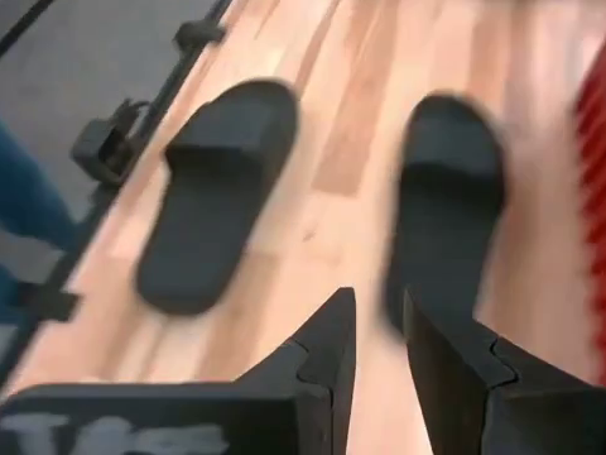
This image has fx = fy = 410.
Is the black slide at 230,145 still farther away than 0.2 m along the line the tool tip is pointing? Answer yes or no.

yes

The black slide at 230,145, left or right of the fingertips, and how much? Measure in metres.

0.107 m left

